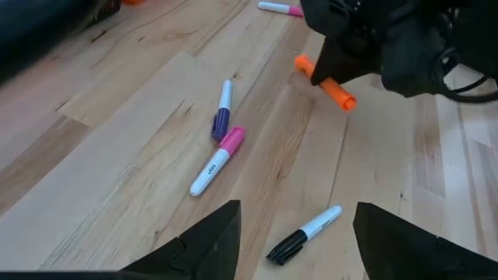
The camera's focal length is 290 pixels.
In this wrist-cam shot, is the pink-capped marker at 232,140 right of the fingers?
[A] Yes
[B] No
B
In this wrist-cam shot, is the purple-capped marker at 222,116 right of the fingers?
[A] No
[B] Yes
A
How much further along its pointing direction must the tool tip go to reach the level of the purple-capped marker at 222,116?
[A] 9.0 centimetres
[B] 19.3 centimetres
B
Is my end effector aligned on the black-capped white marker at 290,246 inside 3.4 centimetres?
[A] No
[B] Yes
A
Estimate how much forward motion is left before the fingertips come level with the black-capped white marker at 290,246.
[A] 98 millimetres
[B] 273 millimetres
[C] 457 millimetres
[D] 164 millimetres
A
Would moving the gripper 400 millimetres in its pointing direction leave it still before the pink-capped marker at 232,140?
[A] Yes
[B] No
B
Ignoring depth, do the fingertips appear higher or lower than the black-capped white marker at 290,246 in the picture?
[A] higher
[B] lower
A
